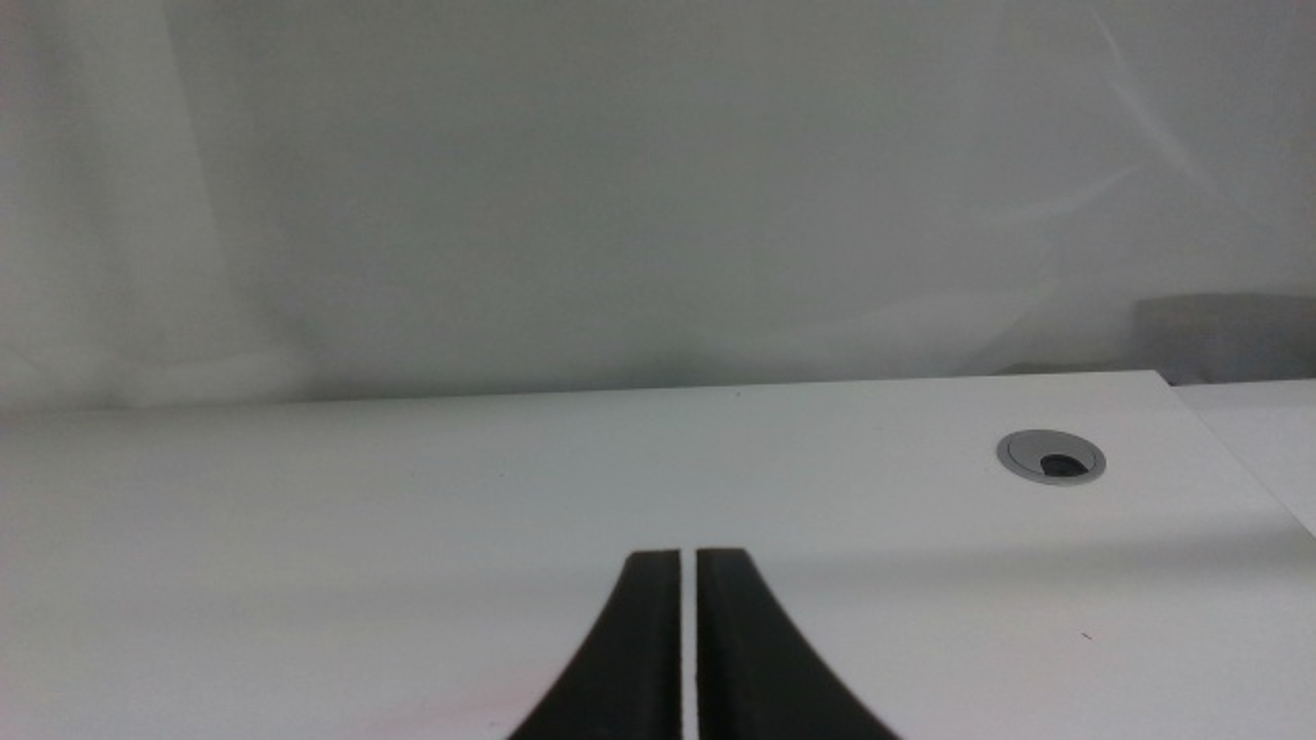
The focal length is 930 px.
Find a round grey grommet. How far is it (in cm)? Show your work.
Pixel: (1053, 459)
Edges: (998, 457), (1103, 457)
Span in the image = 1103 - 998 = 105 px
Real span ≈ 5.6 cm
Distance = focal length × real span / span in the image = 930 × 5.6 / 105 = 49.6 cm
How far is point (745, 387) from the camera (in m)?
0.604
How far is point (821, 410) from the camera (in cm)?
57.2
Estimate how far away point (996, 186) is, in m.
0.573
